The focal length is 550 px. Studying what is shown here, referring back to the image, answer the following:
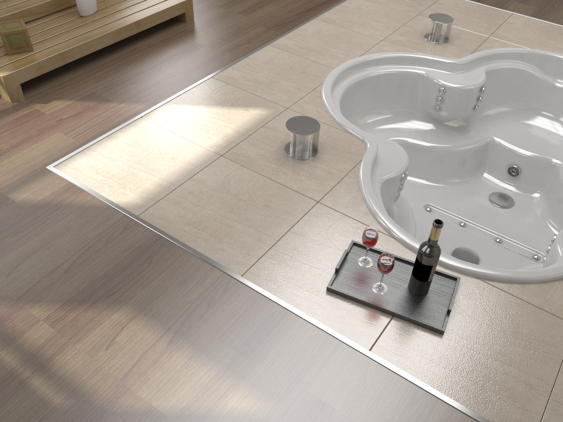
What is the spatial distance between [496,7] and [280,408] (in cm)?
334

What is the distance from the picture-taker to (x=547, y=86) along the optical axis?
3.27m

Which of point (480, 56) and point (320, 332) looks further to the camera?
point (480, 56)

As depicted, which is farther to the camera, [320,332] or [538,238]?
[538,238]

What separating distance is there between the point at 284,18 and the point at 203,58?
739 millimetres

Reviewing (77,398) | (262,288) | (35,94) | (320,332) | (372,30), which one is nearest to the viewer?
(77,398)

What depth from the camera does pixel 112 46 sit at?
3.11 metres

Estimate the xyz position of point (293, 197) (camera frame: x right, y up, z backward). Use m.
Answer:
(0.05, 0.06, -2.19)

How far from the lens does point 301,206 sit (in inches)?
84.6

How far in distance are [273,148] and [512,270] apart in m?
1.11

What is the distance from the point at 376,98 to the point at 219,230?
1608 millimetres

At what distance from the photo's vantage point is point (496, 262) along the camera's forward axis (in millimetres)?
2832

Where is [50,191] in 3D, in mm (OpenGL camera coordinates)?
(-909, 79, -2168)

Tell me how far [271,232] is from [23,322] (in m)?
0.87

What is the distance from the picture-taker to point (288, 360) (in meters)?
1.63

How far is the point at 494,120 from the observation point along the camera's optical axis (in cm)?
339

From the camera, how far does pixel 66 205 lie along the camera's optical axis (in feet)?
6.91

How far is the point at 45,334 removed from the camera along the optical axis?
1.67 meters

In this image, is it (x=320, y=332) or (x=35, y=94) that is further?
(x=35, y=94)

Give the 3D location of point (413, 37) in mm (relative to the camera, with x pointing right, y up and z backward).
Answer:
(818, 1071, -3350)

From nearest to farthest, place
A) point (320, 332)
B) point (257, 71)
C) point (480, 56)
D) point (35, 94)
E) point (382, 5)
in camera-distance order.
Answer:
1. point (320, 332)
2. point (35, 94)
3. point (257, 71)
4. point (480, 56)
5. point (382, 5)

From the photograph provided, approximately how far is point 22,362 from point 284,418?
777 mm

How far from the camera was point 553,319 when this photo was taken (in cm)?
177
